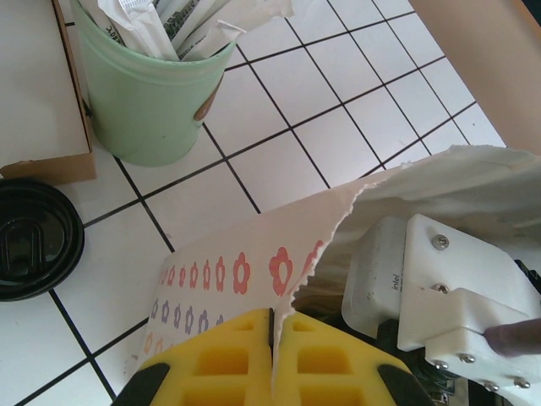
> Check which of pixel (x=227, y=78) and pixel (x=374, y=121) is farther from the camera.
1. pixel (x=374, y=121)
2. pixel (x=227, y=78)
1. pixel (x=374, y=121)
> Distance of pixel (x=297, y=335) from the lens?
1. 1.9 inches
2. 3.0 inches
2. 3.0 inches
> Depth of pixel (x=261, y=326) from the viewer?
1. 1.9 inches
2. 3.1 inches
2. 3.1 inches
> Figure out whether pixel (x=266, y=90) or pixel (x=509, y=24) is nearer the camera.
1. pixel (x=509, y=24)
2. pixel (x=266, y=90)
2. pixel (x=266, y=90)
> is pixel (x=361, y=56) closer than 40 inches to the camera
1. Yes
2. No
1. Yes
> distance from pixel (x=297, y=335) to pixel (x=261, y=326)?
0.4 inches
